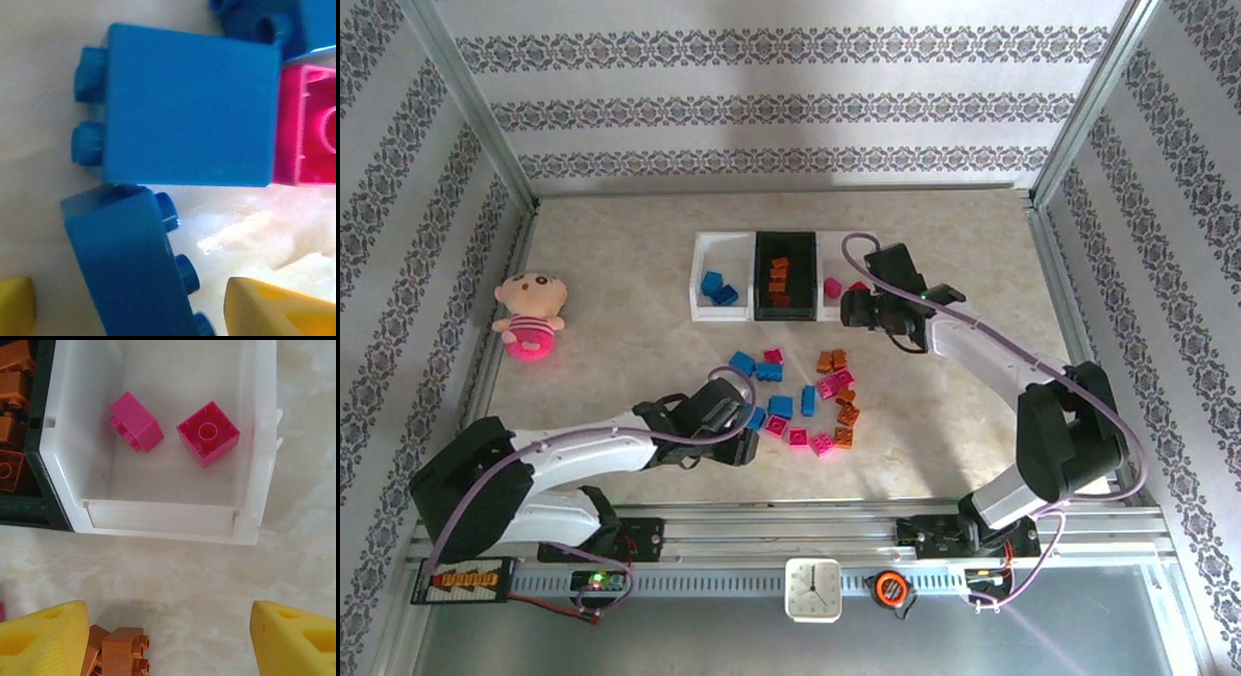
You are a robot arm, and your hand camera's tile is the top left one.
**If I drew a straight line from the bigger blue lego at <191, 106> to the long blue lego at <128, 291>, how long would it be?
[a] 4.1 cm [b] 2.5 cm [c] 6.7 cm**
[a]

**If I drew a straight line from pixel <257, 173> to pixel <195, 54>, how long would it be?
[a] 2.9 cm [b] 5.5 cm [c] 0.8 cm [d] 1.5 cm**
[a]

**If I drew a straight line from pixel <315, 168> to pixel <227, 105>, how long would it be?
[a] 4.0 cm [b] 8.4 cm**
[a]

